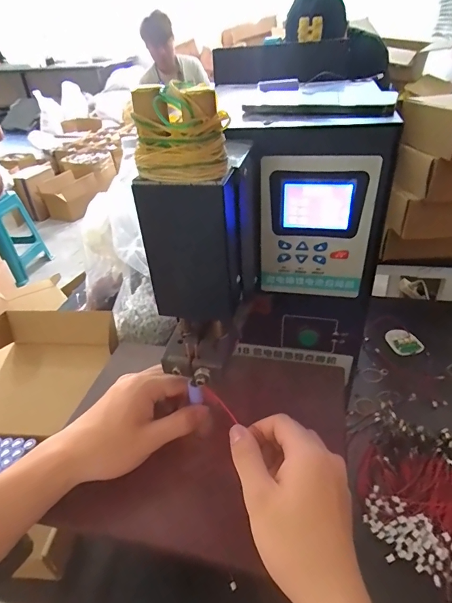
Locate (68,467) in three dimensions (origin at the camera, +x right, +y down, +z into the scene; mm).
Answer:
(-124, 131, 297)

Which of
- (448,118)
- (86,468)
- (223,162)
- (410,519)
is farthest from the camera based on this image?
(448,118)

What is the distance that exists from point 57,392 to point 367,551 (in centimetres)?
41.5

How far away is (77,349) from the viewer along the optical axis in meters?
0.524

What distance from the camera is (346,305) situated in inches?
16.76

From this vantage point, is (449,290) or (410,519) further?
(449,290)

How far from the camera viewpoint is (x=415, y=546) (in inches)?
14.82

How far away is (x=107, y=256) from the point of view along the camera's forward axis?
0.617 m

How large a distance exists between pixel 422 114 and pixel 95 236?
589mm

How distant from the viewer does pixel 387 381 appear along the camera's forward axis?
567mm

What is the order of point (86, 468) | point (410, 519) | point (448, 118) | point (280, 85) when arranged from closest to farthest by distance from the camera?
point (86, 468)
point (410, 519)
point (280, 85)
point (448, 118)

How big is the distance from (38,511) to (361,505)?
33.0cm

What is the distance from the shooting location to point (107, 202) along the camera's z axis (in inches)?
22.31

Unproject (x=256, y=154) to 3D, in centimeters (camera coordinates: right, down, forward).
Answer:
(2.8, -13.4, 34.4)

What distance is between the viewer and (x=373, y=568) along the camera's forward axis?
37.9 centimetres

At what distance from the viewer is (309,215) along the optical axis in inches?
14.94

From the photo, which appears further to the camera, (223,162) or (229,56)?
(229,56)

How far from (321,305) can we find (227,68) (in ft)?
1.614

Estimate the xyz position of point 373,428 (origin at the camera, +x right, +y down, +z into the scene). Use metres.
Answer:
(0.196, 0.170, 0.502)

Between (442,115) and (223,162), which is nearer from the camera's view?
(223,162)

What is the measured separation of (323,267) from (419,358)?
12.77 inches

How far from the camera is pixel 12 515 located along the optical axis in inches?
10.84

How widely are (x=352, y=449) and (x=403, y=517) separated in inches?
3.92
